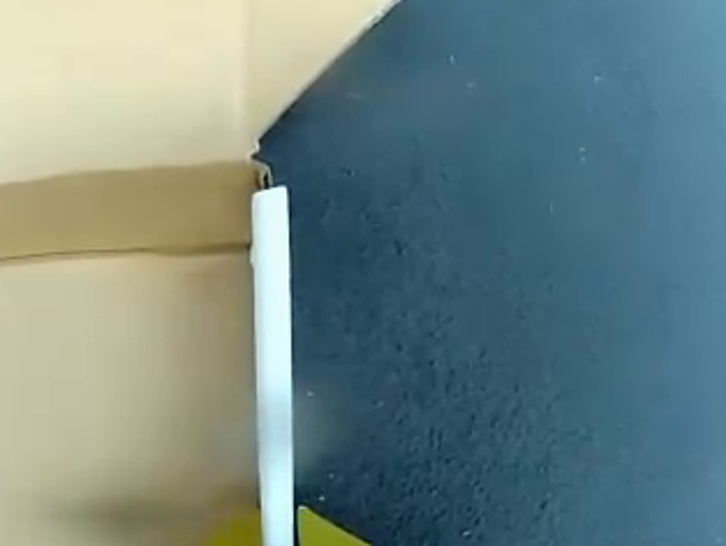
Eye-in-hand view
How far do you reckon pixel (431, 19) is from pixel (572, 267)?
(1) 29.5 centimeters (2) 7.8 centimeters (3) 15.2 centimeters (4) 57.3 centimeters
(2) 7.8 centimeters
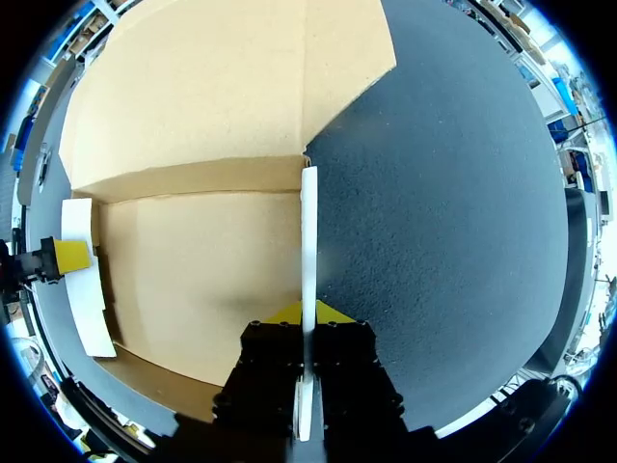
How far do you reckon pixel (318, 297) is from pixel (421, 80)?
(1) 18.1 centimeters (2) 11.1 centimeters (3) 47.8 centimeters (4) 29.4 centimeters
(1) 18.1 centimeters
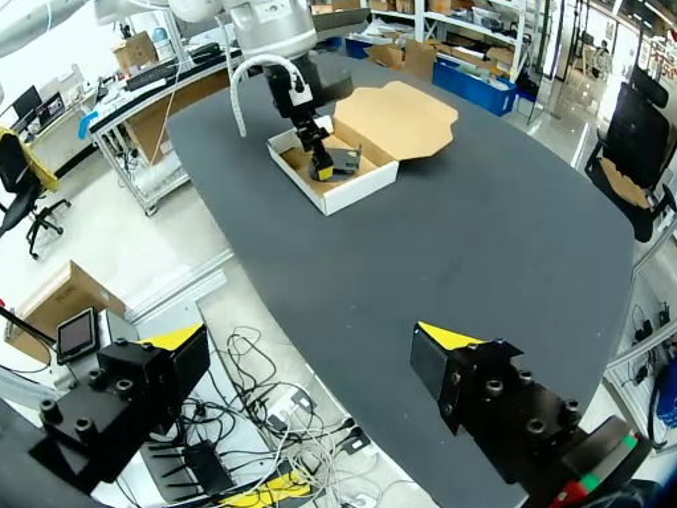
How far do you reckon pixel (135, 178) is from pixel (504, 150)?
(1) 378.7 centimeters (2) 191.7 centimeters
(2) 191.7 centimeters
